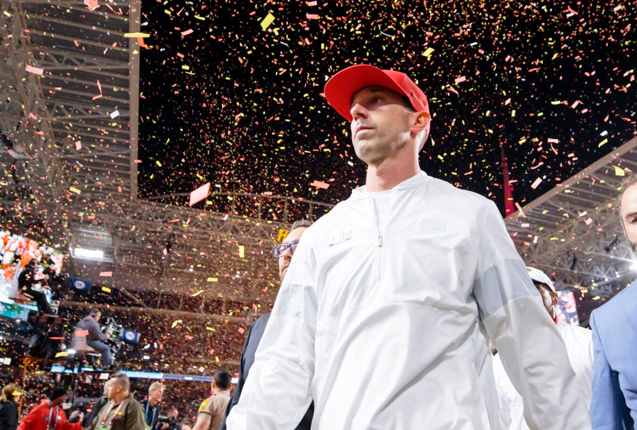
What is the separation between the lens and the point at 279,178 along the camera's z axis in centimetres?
1735

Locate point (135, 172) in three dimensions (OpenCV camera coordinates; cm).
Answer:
(-484, -112, 1448)

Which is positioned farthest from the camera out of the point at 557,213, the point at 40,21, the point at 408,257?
the point at 557,213

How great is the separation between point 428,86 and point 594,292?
10.5m

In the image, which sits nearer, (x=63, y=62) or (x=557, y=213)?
(x=63, y=62)

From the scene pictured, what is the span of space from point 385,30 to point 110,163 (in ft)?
26.0

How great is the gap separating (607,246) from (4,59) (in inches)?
606

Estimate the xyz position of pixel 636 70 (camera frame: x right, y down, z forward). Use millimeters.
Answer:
(5576, -2524, 10072)

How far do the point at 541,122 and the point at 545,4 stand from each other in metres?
3.50

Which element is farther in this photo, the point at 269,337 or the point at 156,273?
the point at 156,273

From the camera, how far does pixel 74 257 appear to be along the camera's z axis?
782 inches

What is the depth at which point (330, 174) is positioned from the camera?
1726cm

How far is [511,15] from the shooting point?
30.5 feet

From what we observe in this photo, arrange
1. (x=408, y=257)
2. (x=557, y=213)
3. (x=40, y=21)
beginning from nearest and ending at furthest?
(x=408, y=257) → (x=40, y=21) → (x=557, y=213)

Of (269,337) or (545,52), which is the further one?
(545,52)

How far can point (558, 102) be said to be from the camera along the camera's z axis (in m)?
11.1

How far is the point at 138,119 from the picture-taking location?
12397mm

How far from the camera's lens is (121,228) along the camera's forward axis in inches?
640

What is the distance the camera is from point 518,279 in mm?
1364

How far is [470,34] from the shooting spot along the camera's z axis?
971 cm

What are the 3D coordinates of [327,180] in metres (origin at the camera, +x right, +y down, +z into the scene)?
(0.29, -1.10, 17.89)

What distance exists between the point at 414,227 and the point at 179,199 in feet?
58.2

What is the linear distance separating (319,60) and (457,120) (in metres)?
3.41
